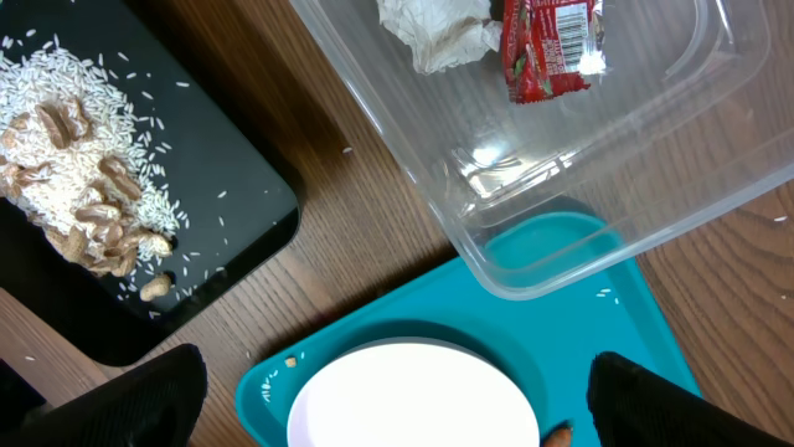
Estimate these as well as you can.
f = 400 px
The end effector points straight at the red wrapper after shifting 7.4 centimetres to the right and 6.8 centimetres up.
Distance from the fingertips to the black tray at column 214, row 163: 20.9 centimetres.
In the pointing direction, the distance still to close between the jaws and the red wrapper is 14.8 centimetres.
